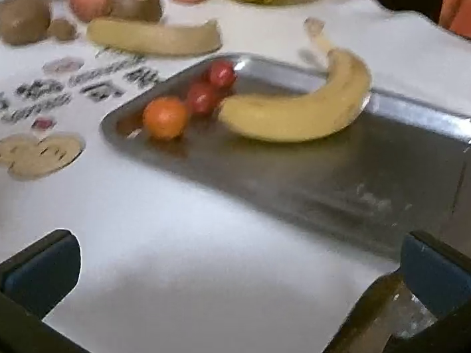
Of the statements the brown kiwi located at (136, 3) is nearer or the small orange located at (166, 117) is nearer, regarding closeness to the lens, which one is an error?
the brown kiwi is nearer
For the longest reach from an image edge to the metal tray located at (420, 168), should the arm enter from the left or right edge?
left
